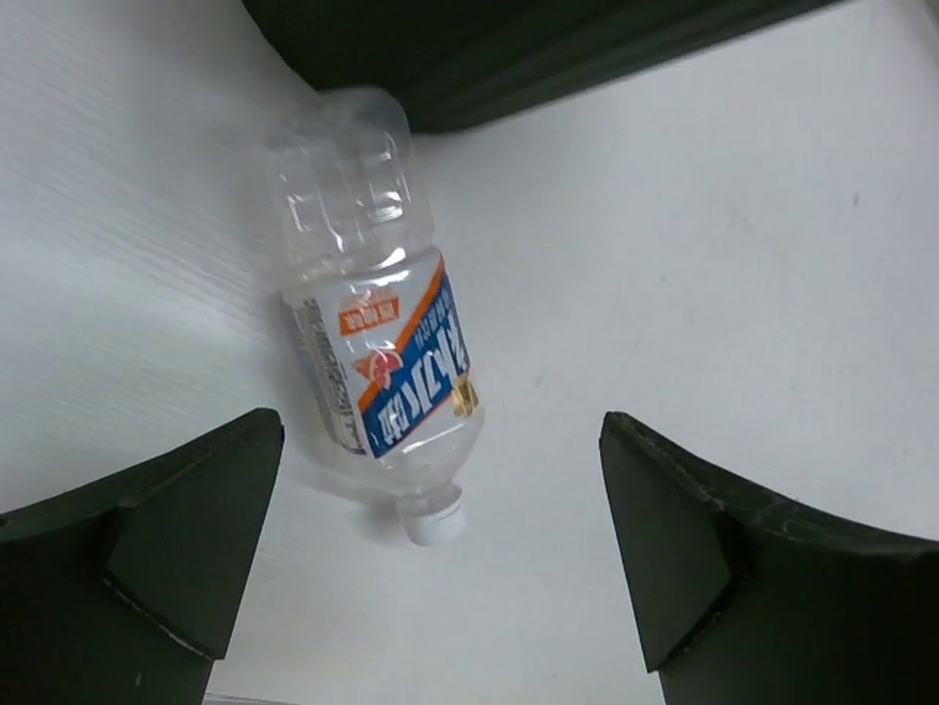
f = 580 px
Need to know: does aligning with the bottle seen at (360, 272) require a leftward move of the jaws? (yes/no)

yes

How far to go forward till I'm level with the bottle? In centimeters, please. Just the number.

8.3

